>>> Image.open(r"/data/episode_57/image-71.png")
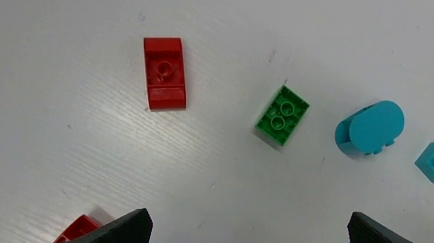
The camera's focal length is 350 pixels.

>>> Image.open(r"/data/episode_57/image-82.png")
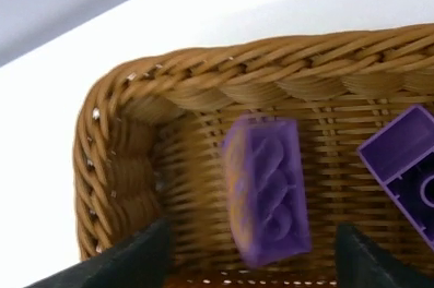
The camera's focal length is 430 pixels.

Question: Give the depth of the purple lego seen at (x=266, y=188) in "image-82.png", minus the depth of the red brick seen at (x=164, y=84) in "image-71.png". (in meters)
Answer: -0.105 meters

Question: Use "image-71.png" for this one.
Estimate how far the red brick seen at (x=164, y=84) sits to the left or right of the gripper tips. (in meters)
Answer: left: 0.079 meters

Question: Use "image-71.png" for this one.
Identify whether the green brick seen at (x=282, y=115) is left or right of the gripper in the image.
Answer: right

